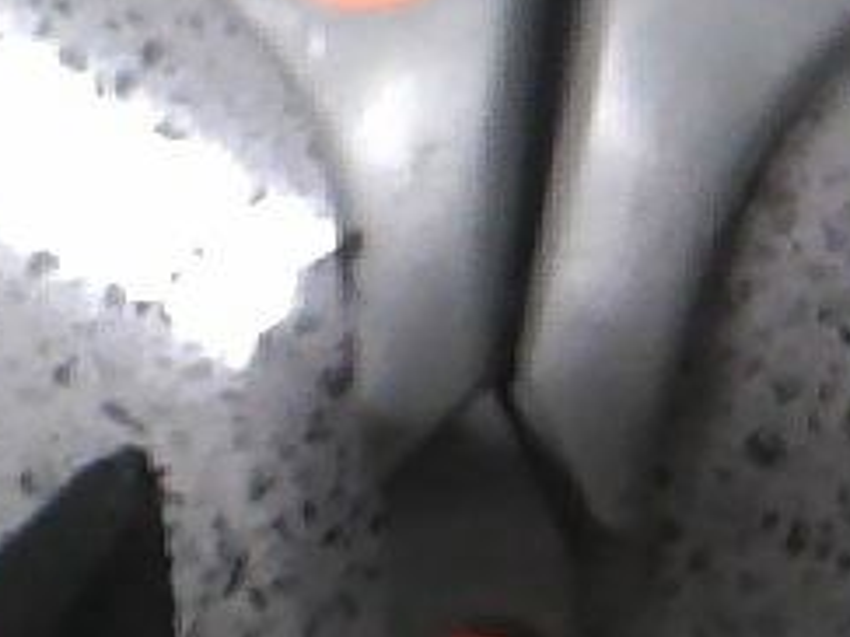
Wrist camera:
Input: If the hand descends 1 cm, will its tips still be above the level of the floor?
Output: yes
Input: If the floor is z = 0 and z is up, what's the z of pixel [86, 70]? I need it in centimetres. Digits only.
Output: 0.0
